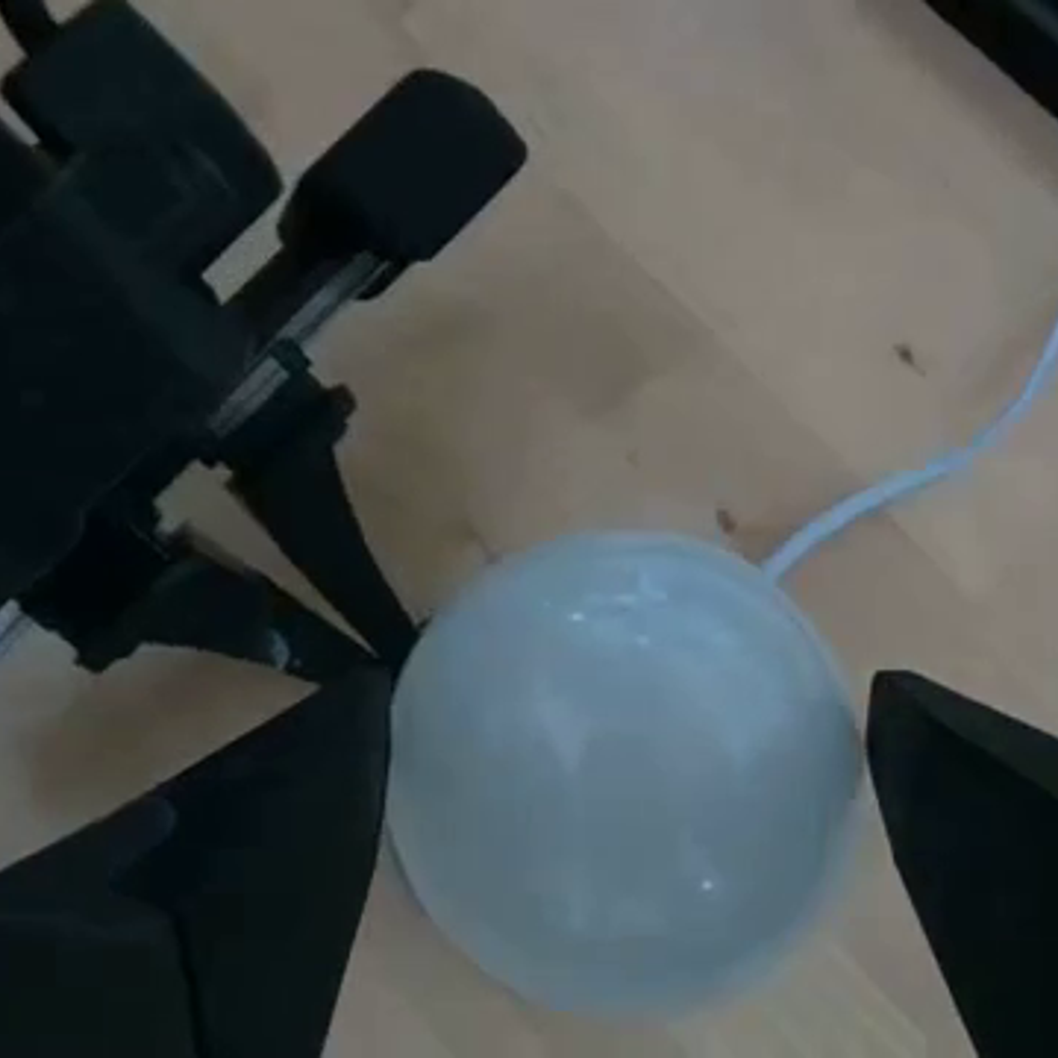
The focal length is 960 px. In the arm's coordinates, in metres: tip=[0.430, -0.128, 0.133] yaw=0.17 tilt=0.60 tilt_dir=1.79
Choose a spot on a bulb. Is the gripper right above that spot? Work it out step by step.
Bulb: pixel (439, 794)
Going straight down, the gripper lands at: (621, 697)
Offset right in the picture ≈ -0.021 m
Offset up in the picture ≈ -0.012 m
Picture right, in the arm's axes = (cos(yaw), sin(yaw)) = (cos(0.17), sin(0.17)) = (0.986, 0.169)
Picture up, in the arm's axes = (-sin(yaw), cos(yaw)) = (-0.169, 0.986)
Move = offset right × picture right + offset up × picture up = -0.021 × (0.986, 0.169) + (-0.012) × (-0.169, 0.986) = (-0.019, -0.015) m
Goal = tip + move = (0.430, -0.128) + (-0.019, -0.015) = (0.411, -0.143) m
Distance to move = √((-0.019)² + (-0.015)²) = 0.024 m
Lined up (within 0.02 m)? 0.024 ≥ 0.02, so no
